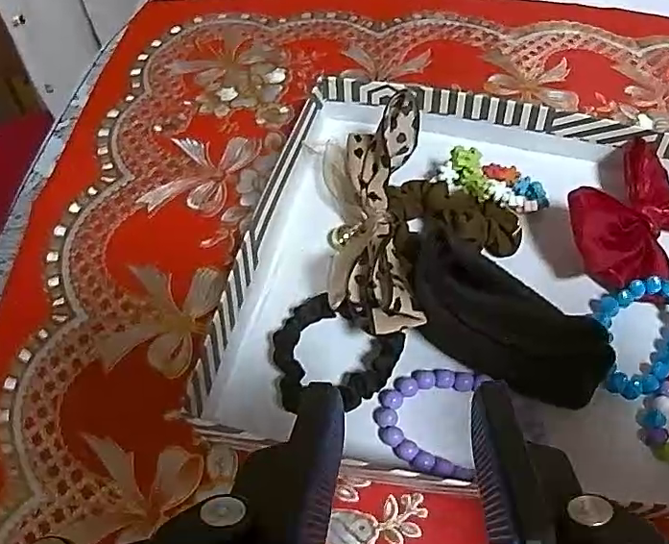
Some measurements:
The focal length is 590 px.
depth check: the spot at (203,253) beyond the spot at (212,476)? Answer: Yep.
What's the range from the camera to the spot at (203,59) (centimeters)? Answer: 44.1 centimeters.
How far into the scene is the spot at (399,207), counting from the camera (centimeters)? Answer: 32.0 centimeters.
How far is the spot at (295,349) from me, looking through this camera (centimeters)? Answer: 29.4 centimeters.
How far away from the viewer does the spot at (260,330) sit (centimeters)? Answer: 30.2 centimeters.
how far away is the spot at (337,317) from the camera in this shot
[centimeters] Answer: 30.2 centimeters.
